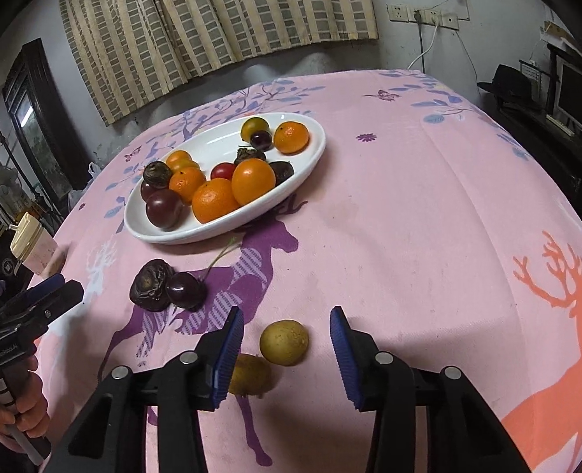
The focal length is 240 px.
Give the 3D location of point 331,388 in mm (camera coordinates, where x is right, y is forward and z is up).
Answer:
(23, 112, -83)

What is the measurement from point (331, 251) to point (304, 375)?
89mm

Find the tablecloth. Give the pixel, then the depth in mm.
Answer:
[402, 181], 201 mm

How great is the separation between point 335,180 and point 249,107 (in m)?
0.349

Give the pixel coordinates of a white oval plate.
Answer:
[138,228]

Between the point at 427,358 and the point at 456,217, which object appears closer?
the point at 427,358

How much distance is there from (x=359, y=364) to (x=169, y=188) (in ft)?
0.849

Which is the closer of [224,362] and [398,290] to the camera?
[224,362]

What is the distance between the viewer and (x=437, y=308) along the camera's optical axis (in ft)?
0.401

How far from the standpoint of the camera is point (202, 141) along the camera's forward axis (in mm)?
349

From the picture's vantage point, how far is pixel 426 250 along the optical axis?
150 mm

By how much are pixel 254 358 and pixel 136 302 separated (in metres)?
0.122

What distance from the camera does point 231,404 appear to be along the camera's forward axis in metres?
0.116

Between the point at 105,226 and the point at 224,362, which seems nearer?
the point at 224,362

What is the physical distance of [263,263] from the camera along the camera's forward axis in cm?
18.2

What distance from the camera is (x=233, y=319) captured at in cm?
10.0

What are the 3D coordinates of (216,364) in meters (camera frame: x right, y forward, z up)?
(-0.026, 0.072, -0.044)

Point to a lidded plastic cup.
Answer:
(33, 243)

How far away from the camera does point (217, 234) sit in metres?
0.193

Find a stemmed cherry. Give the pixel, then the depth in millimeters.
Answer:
(184, 289), 160 millimeters

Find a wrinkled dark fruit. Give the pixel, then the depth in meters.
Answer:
(151, 284), 0.171 meters

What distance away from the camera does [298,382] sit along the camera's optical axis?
118mm
